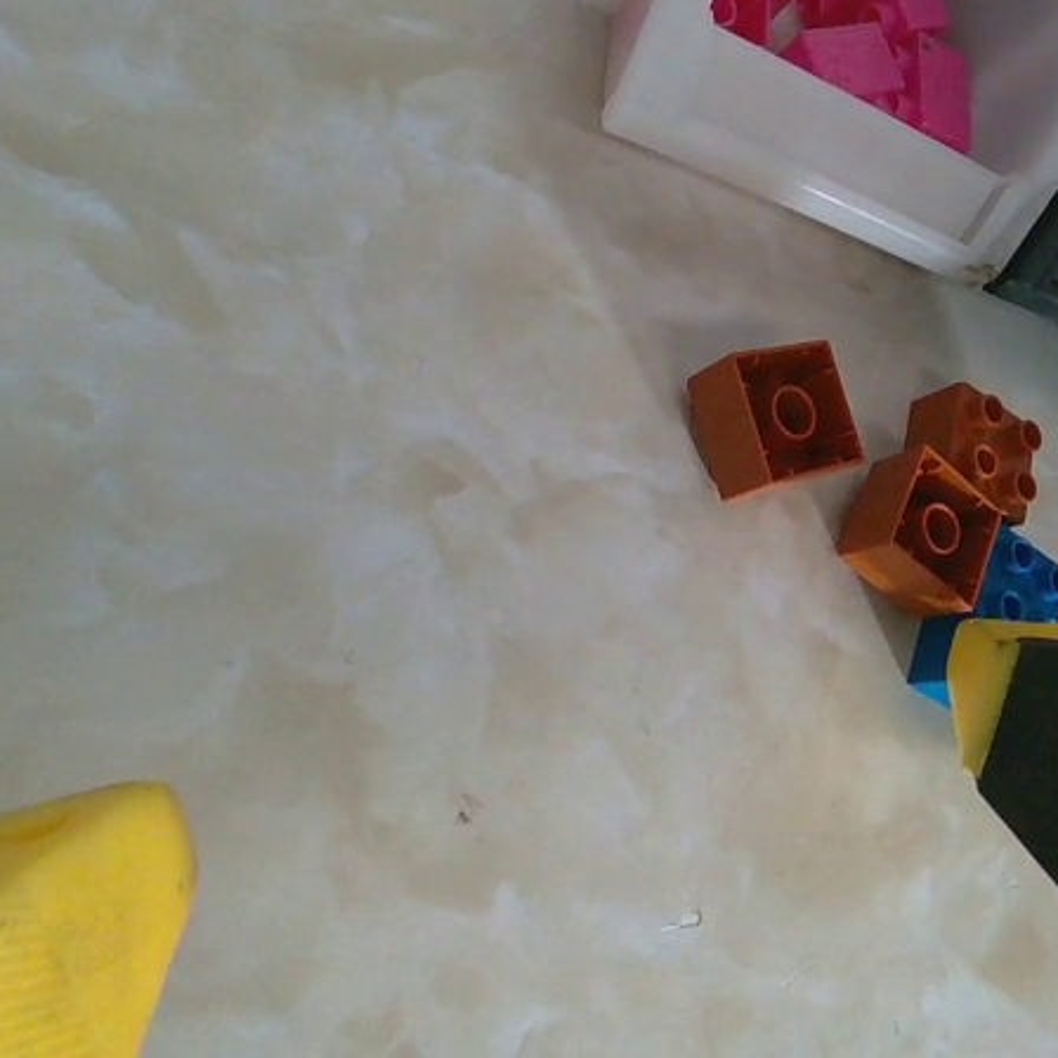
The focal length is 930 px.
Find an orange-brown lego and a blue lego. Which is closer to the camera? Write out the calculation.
Orange-brown lego: pixel (773, 421), depth ~ 21.5 cm
Blue lego: pixel (1026, 586), depth ~ 25.2 cm
Depths: 21.5 < 25.2
Closer to the camera: orange-brown lego
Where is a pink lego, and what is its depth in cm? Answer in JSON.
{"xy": [853, 60], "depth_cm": 24.0}
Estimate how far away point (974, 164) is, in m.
0.24
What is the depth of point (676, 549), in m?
0.22
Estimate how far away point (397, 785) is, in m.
0.18
